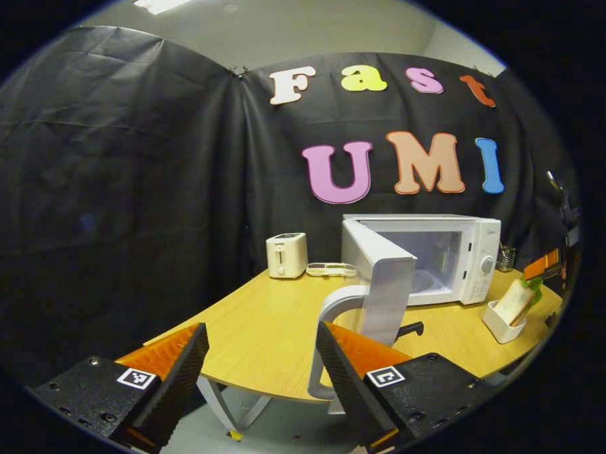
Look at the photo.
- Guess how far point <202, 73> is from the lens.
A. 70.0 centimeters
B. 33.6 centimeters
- A
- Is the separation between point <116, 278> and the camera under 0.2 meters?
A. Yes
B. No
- B
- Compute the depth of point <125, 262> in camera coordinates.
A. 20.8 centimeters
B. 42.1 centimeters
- B
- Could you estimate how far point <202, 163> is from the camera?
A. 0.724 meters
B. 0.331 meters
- A
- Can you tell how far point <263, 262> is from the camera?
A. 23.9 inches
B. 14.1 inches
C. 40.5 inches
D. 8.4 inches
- C
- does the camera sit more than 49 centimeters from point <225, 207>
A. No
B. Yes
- B
